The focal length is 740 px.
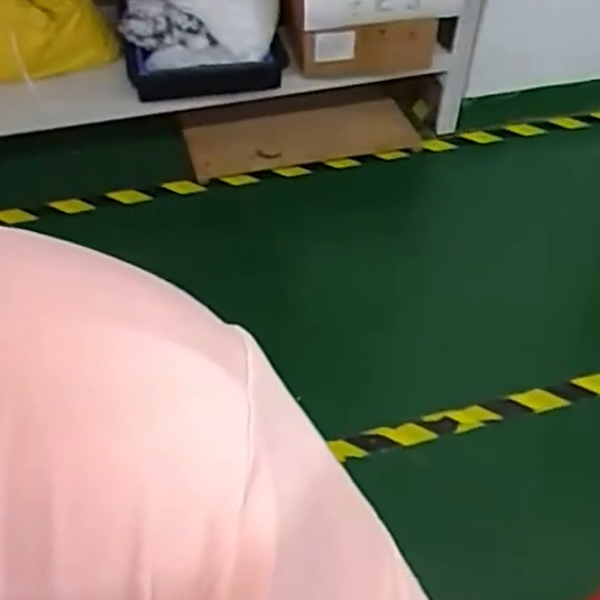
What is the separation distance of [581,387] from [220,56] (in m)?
1.030

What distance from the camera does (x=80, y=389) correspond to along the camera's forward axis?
174mm

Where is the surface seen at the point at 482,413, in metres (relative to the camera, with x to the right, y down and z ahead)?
(0.341, 0.211, 1.394)

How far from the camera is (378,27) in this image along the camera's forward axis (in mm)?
1621

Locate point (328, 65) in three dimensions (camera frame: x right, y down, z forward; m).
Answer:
(0.064, -0.536, 1.676)

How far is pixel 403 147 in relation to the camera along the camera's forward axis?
6.331ft

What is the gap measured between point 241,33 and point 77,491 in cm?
156.8

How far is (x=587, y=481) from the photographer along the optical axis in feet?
4.300

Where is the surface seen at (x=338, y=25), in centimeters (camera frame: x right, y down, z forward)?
(8.3, -60.2, 160.4)

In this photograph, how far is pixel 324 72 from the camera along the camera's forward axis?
1.692m

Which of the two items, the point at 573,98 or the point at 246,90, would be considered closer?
the point at 246,90

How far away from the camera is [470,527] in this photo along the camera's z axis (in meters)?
1.337

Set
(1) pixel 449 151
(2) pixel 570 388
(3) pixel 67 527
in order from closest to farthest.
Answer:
(3) pixel 67 527 → (2) pixel 570 388 → (1) pixel 449 151

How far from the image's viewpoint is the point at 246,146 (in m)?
1.865

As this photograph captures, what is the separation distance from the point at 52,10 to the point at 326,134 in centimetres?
72.6

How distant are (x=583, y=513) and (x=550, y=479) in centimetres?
7.5

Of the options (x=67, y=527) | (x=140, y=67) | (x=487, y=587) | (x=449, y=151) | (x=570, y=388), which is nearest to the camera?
(x=67, y=527)

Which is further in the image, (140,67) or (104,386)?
(140,67)

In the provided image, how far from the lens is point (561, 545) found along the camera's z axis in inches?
50.69

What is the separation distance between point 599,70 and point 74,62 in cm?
186.0

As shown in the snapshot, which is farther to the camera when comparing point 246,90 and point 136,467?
point 246,90

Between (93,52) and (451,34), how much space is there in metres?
0.809

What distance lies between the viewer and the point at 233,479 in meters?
0.185
